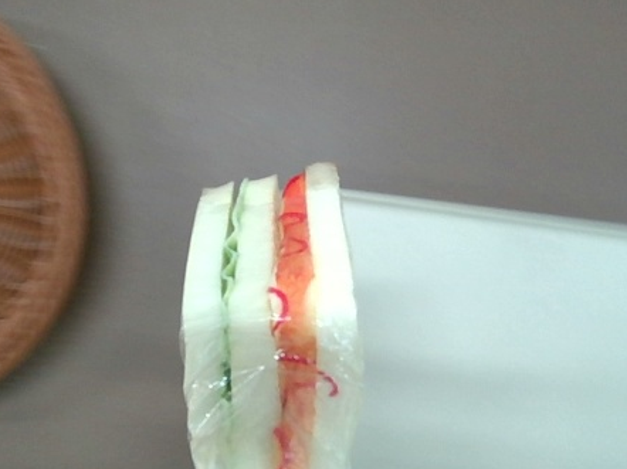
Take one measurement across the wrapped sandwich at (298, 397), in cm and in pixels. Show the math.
Physical span ≈ 4.1 cm
Edges: (188, 408), (360, 392)
Span in the image = √((360 - 188)² + (408 - 392)²) = 173 px
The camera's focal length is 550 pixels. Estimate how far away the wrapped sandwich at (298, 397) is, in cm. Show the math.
Depth = focal length · physical span / span in the image = 550 · 4.1 / 173 = 13.0 cm
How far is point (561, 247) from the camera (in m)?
0.43
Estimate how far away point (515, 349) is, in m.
0.44
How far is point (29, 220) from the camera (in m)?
0.39
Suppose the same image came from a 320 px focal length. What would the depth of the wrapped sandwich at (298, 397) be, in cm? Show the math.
Depth = focal length · physical span / span in the image = 320 · 4.1 / 173 = 7.6 cm
